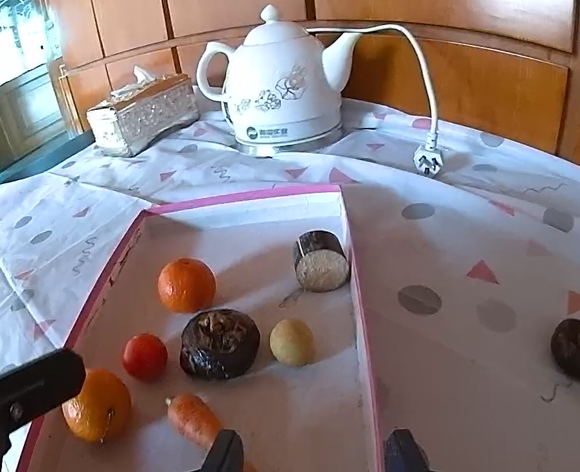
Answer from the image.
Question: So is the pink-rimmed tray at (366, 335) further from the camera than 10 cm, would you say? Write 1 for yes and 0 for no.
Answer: 1

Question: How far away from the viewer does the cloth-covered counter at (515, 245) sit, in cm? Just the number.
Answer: 29.4

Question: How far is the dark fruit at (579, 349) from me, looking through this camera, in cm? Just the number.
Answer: 18.2

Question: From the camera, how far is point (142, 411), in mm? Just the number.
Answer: 199

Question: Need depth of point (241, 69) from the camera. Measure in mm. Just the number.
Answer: 460

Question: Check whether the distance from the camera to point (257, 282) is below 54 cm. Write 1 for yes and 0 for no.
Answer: 1

